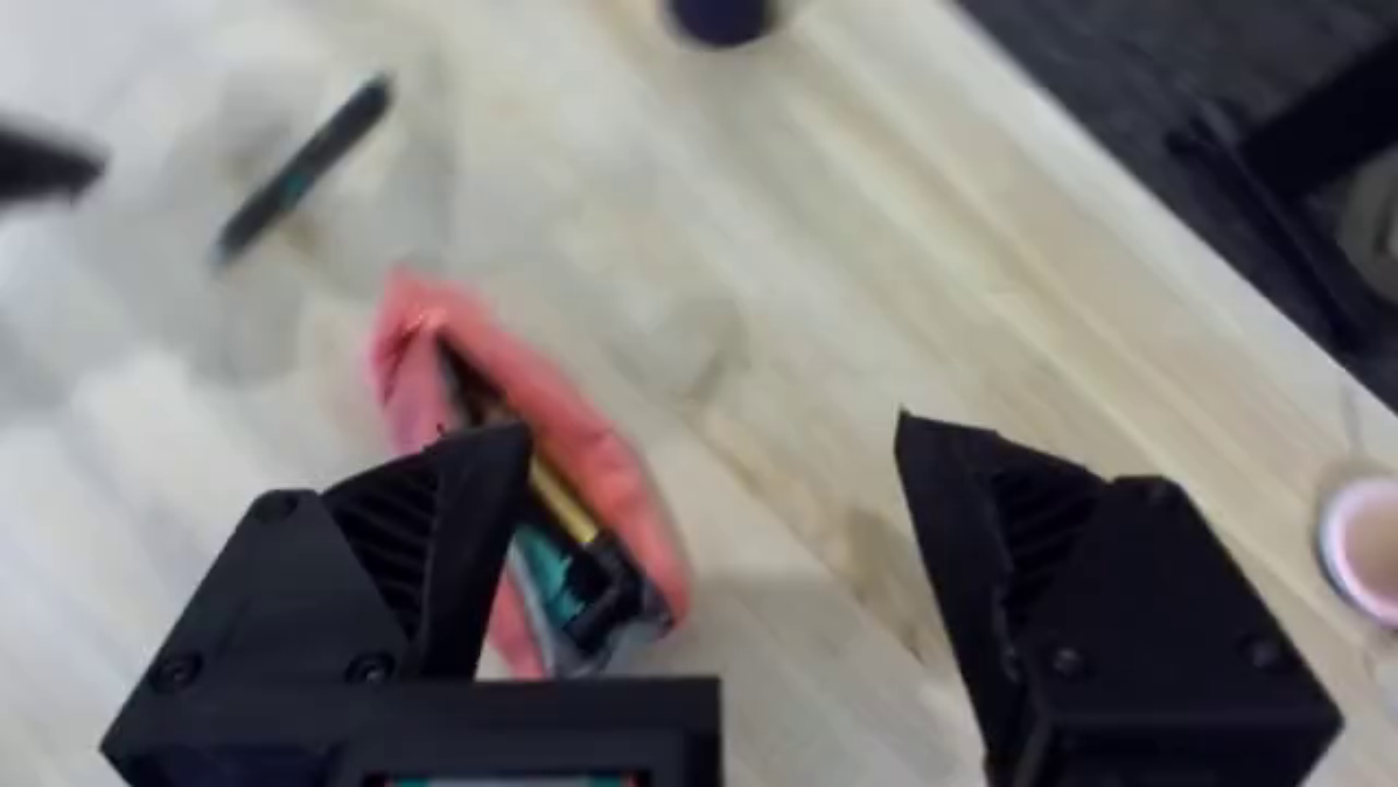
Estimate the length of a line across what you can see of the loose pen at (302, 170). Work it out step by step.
Real size ≈ 14.4 cm
Edge pixels: (217, 257), (391, 82)
Apparent size = sqrt((391 - 217)^2 + (257 - 82)^2) = 247 px
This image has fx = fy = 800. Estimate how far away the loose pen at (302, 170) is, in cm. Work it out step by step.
Distance = focal length * real size / apparent size = 800 * 14.4 / 247 = 46.6 cm
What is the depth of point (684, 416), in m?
0.460
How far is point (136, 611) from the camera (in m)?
0.423
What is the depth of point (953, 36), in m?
0.521
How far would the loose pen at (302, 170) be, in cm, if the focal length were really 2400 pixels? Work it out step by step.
Distance = focal length * real size / apparent size = 2400 * 14.4 / 247 = 139.9 cm
